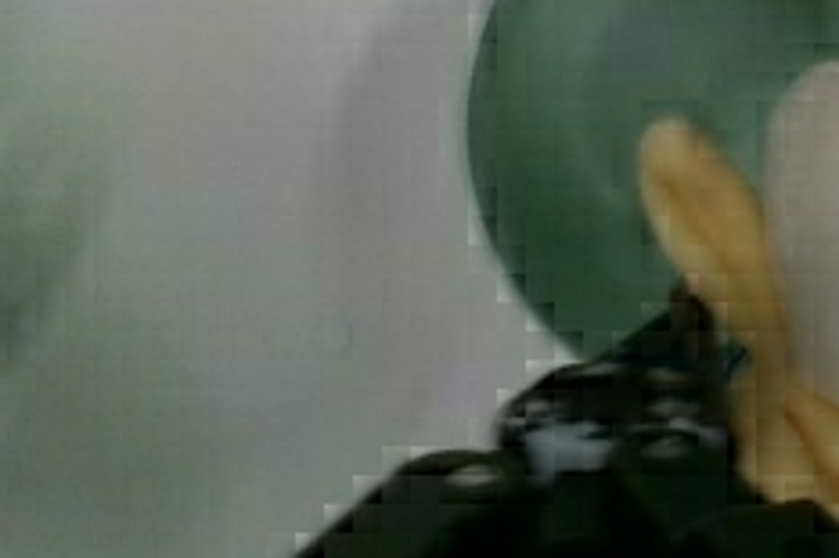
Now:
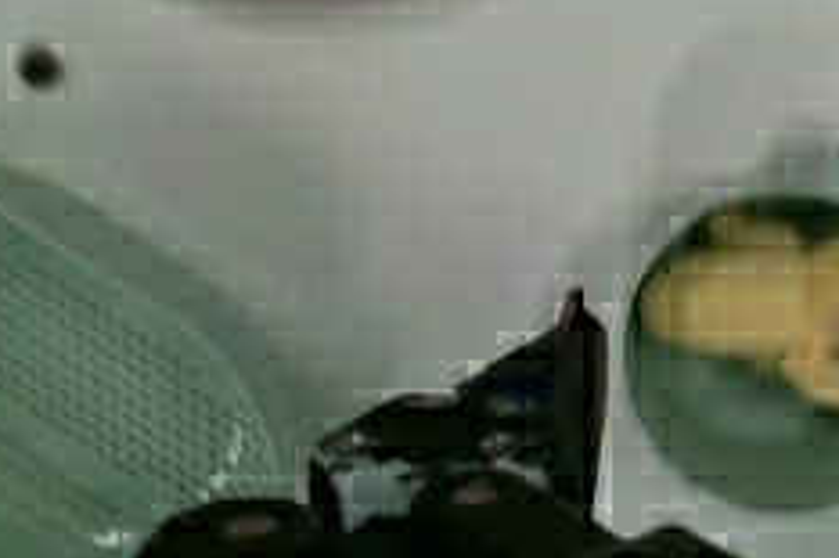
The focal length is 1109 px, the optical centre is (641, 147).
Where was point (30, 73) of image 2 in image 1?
out of view
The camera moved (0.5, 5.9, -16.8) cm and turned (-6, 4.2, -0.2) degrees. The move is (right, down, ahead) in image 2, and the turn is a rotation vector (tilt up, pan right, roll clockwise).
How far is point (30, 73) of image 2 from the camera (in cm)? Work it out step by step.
In image 1: out of view, so can't triangulate
Estimated depth ≈ 44.2 cm
